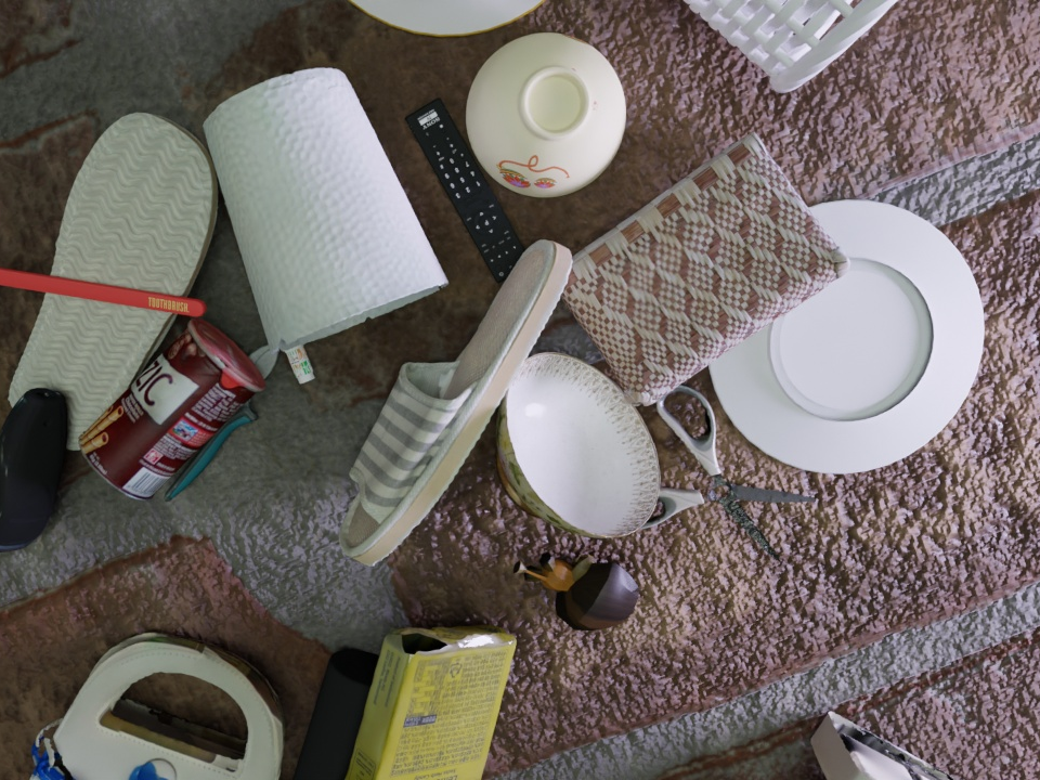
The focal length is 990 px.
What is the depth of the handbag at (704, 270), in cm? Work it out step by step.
Opposite edges: (593, 343), (801, 197)
True size parallel to the image plane ≈ 18.6 cm
Size in the image = sqrt((801 - 593)^2 + (343 - 197)^2) = 254 px
Depth = focal length * true size / size in the image = 990 * 18.6 / 254 = 72.5 cm
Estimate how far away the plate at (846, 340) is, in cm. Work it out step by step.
Opposite edges: (934, 226), (782, 463)
True size parallel to the image plane ≈ 21.2 cm
Size in the image = sqrt((934 - 782)^2 + (463 - 226)^2) = 282 px
Depth = focal length * true size / size in the image = 990 * 21.2 / 282 = 74.4 cm
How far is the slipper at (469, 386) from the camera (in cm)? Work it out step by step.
Opposite edges: (538, 241), (350, 558)
True size parallel to the image plane ≈ 26.6 cm
Size in the image = sqrt((538 - 350)^2 + (558 - 241)^2) = 369 px
Depth = focal length * true size / size in the image = 990 * 26.6 / 369 = 71.4 cm
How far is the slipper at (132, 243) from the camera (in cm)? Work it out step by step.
Opposite edges: (188, 132), (69, 449)
True size parallel to the image plane ≈ 25.0 cm
Size in the image = sqrt((188 - 69)^2 + (449 - 132)^2) = 339 px
Depth = focal length * true size / size in the image = 990 * 25.0 / 339 = 73.0 cm
